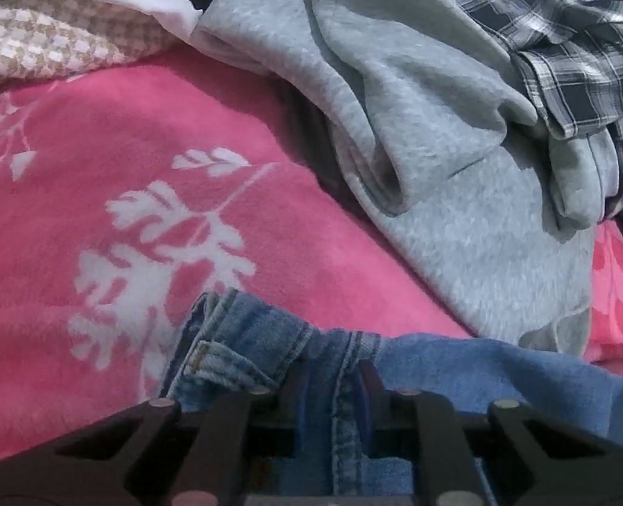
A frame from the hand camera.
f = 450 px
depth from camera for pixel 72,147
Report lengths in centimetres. Its depth is about 20.0cm.
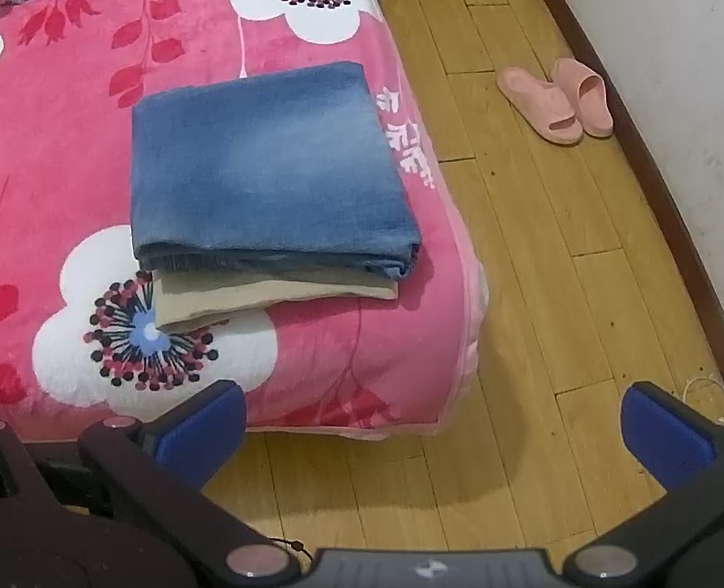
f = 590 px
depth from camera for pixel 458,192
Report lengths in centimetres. Its depth is about 118.7cm.
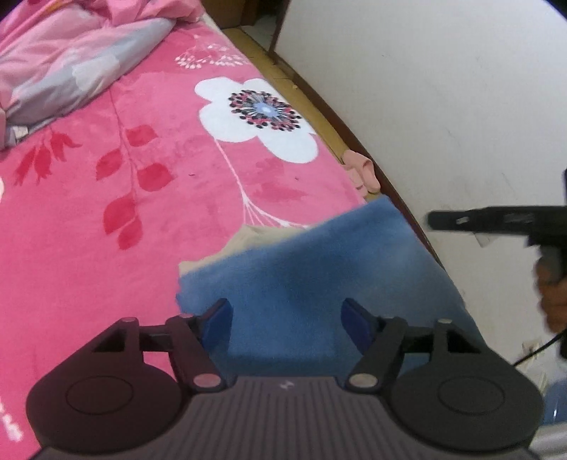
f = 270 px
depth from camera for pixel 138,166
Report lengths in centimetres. Its depth is about 28.2cm.
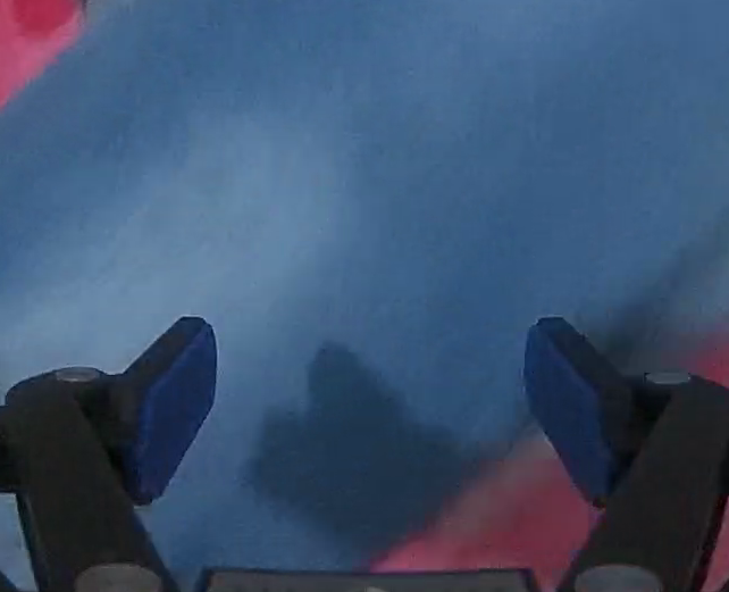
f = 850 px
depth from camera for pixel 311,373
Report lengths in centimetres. Its depth is about 23.6cm.
